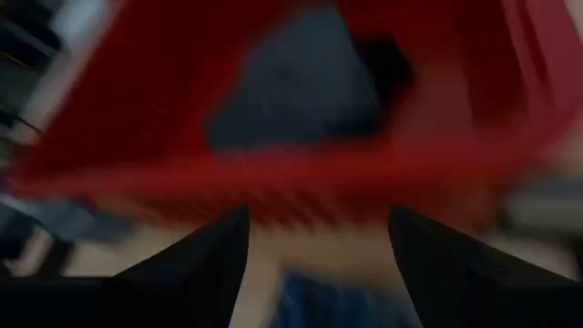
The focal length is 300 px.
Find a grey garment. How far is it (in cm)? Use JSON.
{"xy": [302, 100], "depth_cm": 38.7}
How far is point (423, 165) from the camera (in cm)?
16.7
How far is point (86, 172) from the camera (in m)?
0.45
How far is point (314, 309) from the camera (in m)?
0.38
